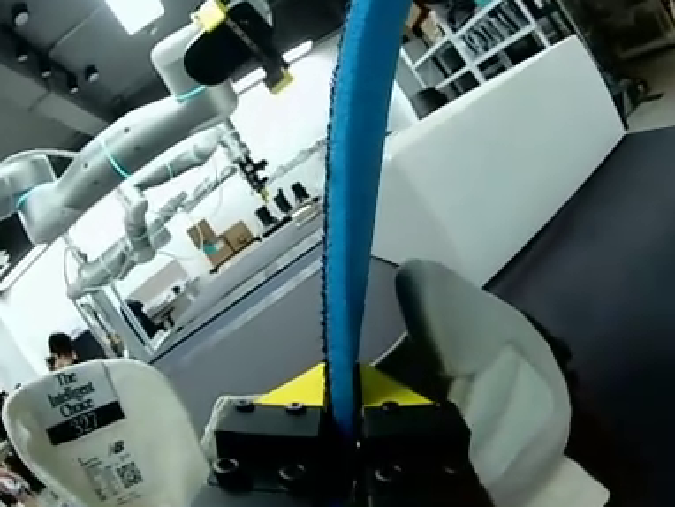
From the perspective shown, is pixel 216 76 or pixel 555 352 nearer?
pixel 555 352

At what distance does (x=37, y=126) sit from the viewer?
3062 millimetres

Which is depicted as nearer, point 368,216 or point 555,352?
point 368,216

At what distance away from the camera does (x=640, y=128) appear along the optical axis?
6.315ft

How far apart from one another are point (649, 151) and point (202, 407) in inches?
25.48

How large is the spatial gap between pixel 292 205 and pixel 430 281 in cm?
387.6

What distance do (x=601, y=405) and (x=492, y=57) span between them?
4192mm

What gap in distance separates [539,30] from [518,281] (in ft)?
10.243

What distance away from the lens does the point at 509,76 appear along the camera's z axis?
29.2 centimetres

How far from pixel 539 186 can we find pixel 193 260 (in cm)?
451.1

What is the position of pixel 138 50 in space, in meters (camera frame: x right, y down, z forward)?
(-2.295, -2.272, 3.327)

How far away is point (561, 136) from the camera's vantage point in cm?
31.7

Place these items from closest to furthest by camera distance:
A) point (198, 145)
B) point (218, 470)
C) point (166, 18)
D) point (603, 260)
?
1. point (218, 470)
2. point (603, 260)
3. point (198, 145)
4. point (166, 18)

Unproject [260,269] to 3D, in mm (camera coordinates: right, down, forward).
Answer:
(-284, 60, 1353)

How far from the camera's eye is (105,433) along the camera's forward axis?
118 mm

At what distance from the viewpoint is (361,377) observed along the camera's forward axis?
4.11 inches

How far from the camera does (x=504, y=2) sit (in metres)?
2.405

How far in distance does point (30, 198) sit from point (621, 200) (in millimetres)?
849

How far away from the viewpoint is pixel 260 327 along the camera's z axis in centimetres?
66.3

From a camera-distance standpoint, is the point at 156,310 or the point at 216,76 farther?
the point at 156,310

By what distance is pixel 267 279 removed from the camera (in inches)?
44.89

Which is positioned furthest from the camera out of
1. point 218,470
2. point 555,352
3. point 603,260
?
point 603,260

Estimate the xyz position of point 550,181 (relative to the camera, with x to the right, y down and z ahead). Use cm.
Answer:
(21.1, -6.9, 31.9)
